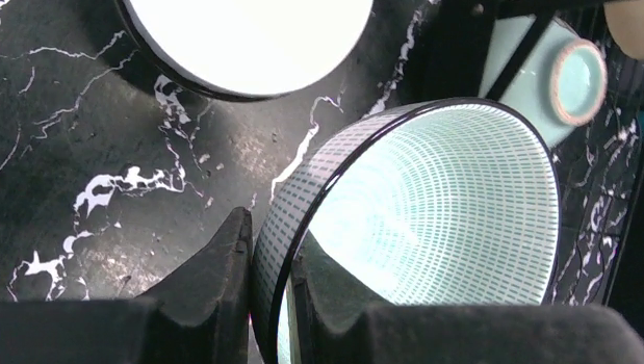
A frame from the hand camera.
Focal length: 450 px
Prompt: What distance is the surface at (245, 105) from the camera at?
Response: about 28.3 cm

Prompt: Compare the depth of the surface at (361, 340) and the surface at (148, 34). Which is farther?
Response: the surface at (148, 34)

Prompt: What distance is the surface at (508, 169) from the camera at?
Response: about 15.5 cm

